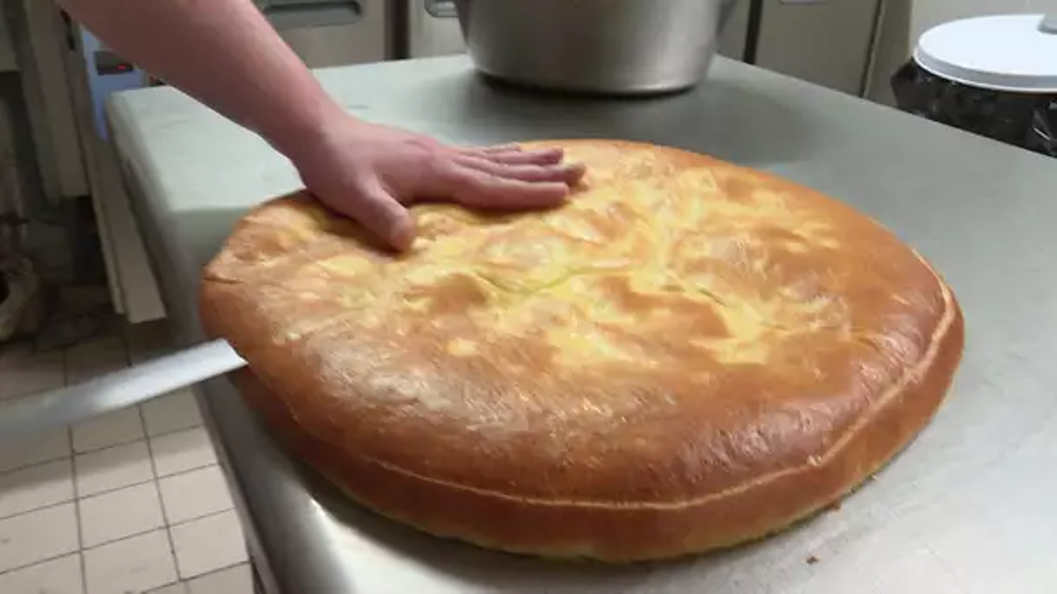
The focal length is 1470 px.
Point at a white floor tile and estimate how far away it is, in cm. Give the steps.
Pixel: (120, 514)
Endpoints: (80, 527), (160, 502)
Size in the image = sqrt((160 - 80)^2 + (527 - 502)^2) = 84 px
Physical size ≈ 10.5 cm
Distance from the camera = focal length * physical size / size in the image = 1470 * 10.5 / 84 = 183.8 cm
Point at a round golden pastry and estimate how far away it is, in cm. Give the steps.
Pixel: (591, 355)
Endpoints: (206, 329), (957, 355)
Size in the image = sqrt((957 - 206)^2 + (355 - 329)^2) = 751 px
Physical size ≈ 42.5 cm
Distance from the camera = focal length * physical size / size in the image = 1470 * 42.5 / 751 = 83.2 cm
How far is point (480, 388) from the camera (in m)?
0.80
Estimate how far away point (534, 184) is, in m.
1.03
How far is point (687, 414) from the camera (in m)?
0.78
